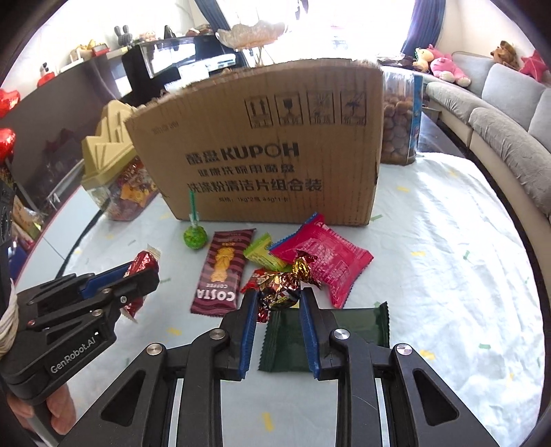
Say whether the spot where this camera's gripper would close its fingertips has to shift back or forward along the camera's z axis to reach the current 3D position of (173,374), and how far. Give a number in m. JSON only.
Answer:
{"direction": "back", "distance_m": 0.069}

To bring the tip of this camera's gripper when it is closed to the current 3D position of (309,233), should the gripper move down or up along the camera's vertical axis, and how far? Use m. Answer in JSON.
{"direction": "up", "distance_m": 0.039}

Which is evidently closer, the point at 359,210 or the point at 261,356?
the point at 261,356

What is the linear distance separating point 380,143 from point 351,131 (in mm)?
25

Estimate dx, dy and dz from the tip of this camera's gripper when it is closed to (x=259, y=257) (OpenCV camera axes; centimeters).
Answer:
(-1.8, -1.8, 5.5)

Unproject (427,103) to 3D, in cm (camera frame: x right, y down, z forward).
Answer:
(116.5, -104.6, 110.1)

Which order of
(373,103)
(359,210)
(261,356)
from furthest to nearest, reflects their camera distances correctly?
(359,210) → (261,356) → (373,103)

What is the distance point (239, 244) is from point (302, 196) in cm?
7.6

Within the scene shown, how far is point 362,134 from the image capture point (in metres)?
0.127

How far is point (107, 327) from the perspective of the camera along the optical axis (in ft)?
0.281

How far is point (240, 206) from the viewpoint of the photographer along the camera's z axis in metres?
0.213

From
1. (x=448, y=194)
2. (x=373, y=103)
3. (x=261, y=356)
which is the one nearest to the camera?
(x=373, y=103)

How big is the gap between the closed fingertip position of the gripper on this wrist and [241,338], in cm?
5.7

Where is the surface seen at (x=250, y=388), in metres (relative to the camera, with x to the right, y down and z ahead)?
(-0.020, 0.109, 0.123)

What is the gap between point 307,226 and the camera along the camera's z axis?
0.589ft

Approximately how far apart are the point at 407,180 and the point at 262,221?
197mm

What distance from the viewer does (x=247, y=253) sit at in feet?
0.627

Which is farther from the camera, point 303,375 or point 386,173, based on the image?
point 386,173

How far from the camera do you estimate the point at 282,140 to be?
0.476 ft

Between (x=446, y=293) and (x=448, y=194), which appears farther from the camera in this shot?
(x=448, y=194)

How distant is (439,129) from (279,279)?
541 millimetres

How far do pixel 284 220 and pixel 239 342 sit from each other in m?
0.157

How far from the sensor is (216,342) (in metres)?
0.070

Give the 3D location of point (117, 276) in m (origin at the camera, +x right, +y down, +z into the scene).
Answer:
(-0.127, 0.031, 0.130)

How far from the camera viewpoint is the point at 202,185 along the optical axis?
0.199 metres

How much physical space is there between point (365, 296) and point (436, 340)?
7.3 centimetres

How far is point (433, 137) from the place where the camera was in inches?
12.93
